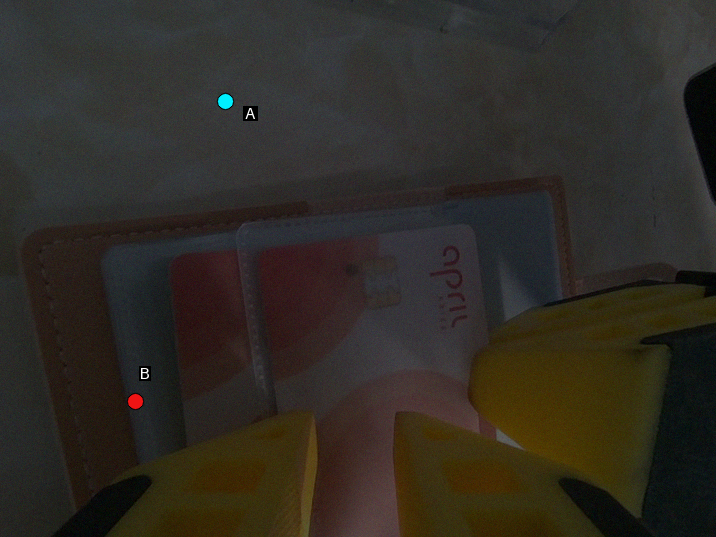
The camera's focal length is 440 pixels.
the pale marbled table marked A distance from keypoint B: 68 millimeters
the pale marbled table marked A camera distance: 102 millimeters
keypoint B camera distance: 86 millimeters
